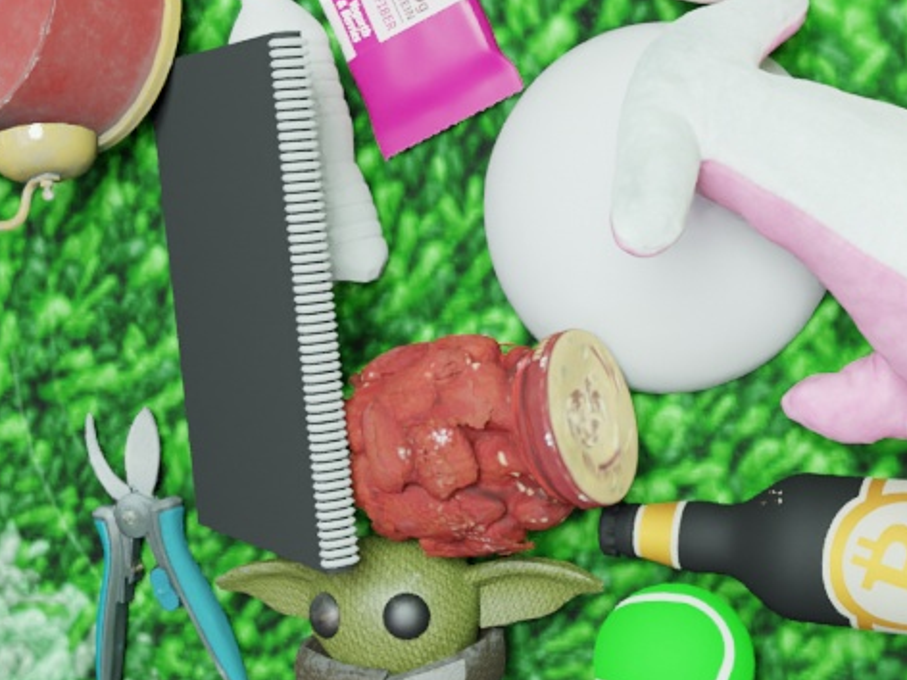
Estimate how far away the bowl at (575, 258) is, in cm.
69.7
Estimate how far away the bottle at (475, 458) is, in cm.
70.9
